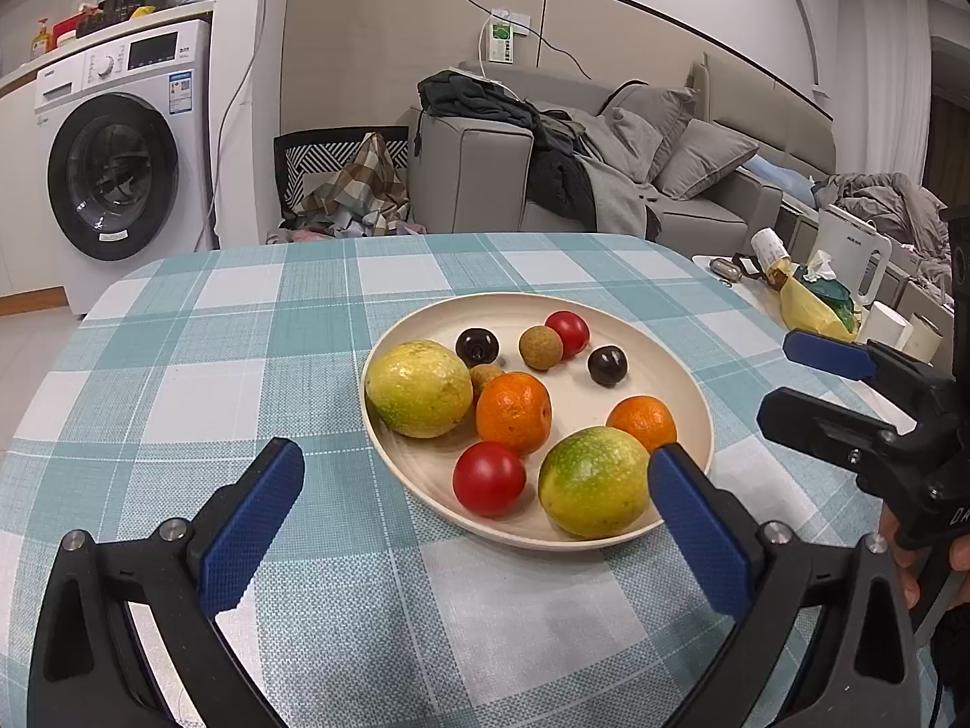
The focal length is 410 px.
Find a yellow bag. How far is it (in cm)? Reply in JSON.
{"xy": [803, 312], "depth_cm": 50.8}
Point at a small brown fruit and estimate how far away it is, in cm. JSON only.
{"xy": [539, 345], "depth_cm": 25.3}
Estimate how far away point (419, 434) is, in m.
0.189
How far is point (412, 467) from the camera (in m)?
0.185
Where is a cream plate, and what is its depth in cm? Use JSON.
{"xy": [584, 403], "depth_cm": 24.2}
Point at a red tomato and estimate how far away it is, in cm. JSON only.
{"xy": [487, 475], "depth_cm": 15.8}
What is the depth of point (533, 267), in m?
0.411
